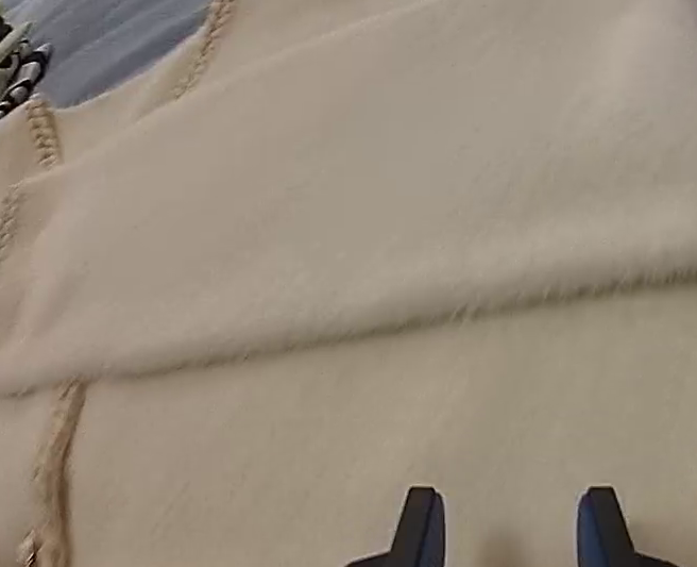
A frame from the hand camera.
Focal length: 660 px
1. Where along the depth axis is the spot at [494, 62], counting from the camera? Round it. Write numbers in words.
Twenty-four centimetres.
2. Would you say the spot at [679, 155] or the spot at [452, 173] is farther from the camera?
The spot at [452, 173].
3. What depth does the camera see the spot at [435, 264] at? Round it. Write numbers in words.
Twenty centimetres.
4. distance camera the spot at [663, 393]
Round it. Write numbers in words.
Fifteen centimetres.
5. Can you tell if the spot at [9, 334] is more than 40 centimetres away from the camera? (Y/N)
N.
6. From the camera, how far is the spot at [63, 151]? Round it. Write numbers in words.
Forty centimetres.
